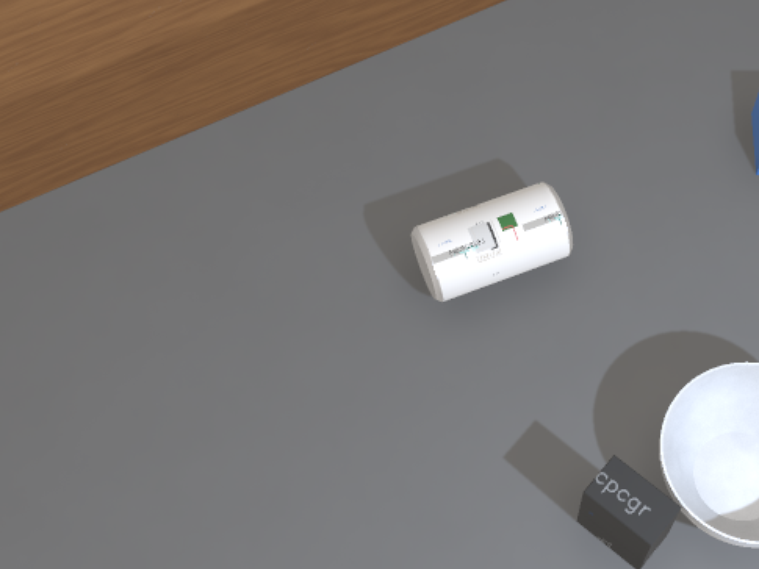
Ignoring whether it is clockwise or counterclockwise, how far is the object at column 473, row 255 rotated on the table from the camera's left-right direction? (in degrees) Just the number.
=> 20
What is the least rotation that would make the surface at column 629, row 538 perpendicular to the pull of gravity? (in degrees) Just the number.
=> 89
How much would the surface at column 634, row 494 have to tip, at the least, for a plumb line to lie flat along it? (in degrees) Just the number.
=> 90
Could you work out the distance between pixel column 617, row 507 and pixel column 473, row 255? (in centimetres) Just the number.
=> 23.8
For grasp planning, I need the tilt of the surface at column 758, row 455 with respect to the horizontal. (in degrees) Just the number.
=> 0
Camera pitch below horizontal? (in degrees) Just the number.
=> 64
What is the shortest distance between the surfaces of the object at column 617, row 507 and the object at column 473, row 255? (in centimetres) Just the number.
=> 18.6
